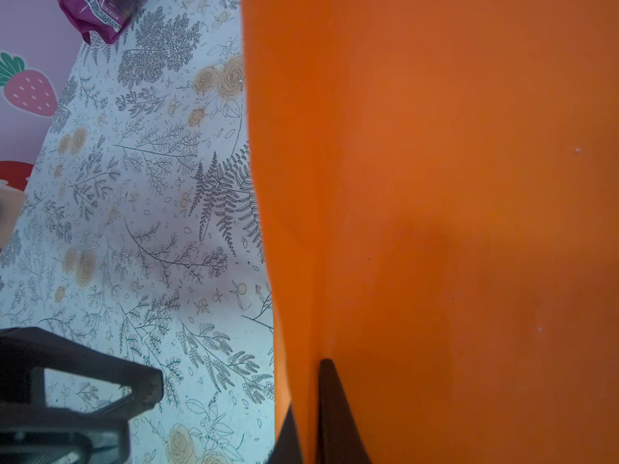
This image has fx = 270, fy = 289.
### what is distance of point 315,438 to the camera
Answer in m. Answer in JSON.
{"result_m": 0.07}

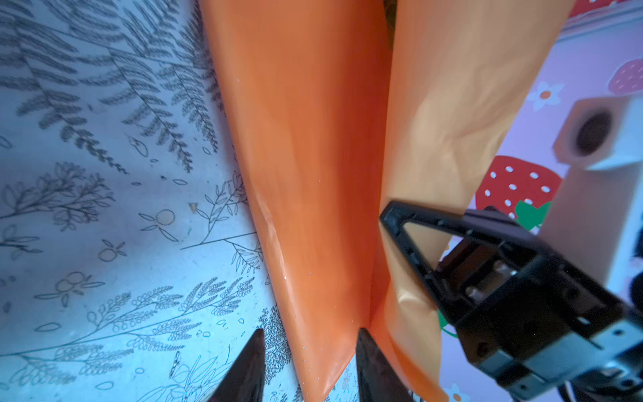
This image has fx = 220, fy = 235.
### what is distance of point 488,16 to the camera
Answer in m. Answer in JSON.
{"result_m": 0.10}

